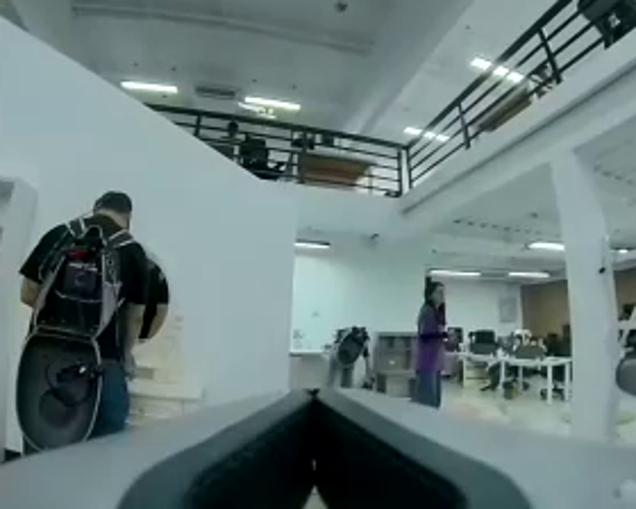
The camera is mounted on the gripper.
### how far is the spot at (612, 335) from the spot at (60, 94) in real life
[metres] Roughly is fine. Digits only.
4.1

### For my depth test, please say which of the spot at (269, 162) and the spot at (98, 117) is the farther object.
spot at (269, 162)

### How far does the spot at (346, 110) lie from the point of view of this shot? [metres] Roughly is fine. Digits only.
6.7

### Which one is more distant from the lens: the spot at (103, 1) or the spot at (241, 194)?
spot at (103, 1)

